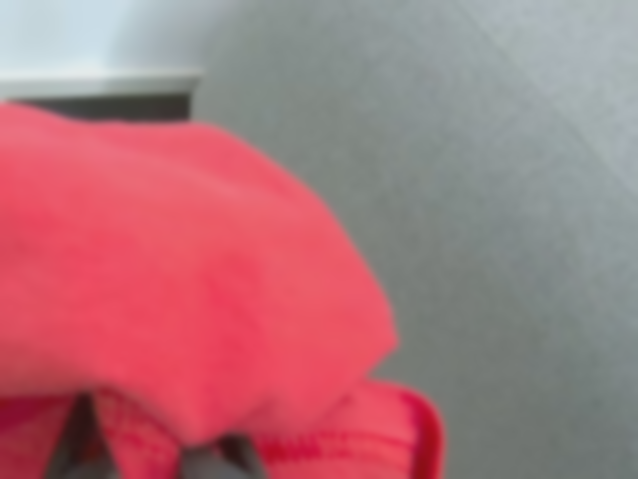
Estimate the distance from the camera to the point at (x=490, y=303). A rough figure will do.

Maybe 41 centimeters.

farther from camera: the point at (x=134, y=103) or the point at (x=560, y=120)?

My answer is the point at (x=134, y=103).

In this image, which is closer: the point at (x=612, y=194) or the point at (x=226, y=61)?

The point at (x=612, y=194), by the look of it.

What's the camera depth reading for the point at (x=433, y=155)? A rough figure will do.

Maybe 43 centimeters.

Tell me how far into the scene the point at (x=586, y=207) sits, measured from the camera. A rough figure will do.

39 centimeters or so.

